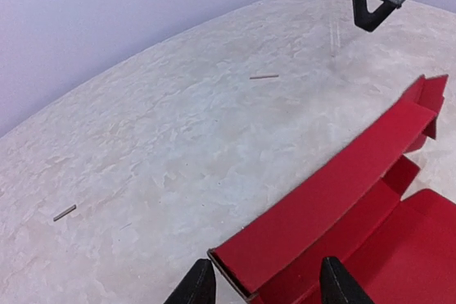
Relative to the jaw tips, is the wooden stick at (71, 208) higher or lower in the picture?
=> In the picture, the wooden stick at (71, 208) appears higher than the jaw tips.
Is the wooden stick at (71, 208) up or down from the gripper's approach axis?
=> It's down.
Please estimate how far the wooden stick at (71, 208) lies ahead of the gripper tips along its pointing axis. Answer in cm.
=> Around 11 cm forward.
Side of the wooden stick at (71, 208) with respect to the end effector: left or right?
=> That's left.
